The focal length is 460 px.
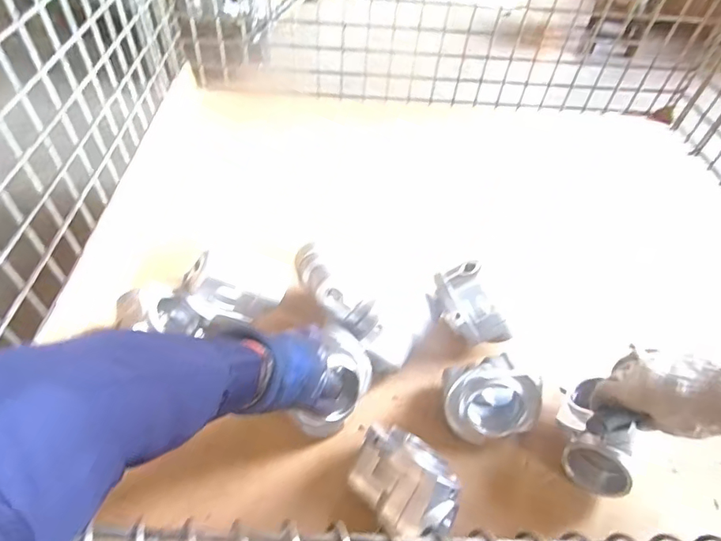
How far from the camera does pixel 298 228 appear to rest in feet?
3.38

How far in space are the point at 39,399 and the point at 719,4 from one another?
1.34 metres

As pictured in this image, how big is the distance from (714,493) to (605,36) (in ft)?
3.05

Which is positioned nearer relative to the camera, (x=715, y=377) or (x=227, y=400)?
(x=227, y=400)

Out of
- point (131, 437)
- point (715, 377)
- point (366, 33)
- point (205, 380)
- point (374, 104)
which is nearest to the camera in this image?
point (131, 437)

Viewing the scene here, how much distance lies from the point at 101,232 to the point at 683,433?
2.528 ft

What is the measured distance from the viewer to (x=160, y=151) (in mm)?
860

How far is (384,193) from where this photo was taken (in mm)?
1219

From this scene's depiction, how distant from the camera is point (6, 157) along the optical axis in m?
0.50

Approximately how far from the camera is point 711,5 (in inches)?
38.45

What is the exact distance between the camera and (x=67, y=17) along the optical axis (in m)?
0.61

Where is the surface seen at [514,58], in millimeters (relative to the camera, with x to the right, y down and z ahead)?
(352, -484, 1057)

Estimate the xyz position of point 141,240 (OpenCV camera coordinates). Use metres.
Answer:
(-0.356, -0.048, 0.748)

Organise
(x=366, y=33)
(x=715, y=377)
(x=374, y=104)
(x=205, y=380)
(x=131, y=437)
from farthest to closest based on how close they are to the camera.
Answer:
(x=374, y=104), (x=366, y=33), (x=715, y=377), (x=205, y=380), (x=131, y=437)

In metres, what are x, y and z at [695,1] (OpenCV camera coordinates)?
(0.705, -0.565, 0.972)

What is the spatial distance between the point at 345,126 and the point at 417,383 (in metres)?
0.75

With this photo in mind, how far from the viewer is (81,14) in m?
0.64

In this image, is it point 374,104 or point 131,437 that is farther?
point 374,104

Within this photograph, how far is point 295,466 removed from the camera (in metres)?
0.54

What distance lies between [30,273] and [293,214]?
578 millimetres

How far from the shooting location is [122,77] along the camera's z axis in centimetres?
75.1

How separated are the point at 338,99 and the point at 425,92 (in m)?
0.21

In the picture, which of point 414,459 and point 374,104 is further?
point 374,104
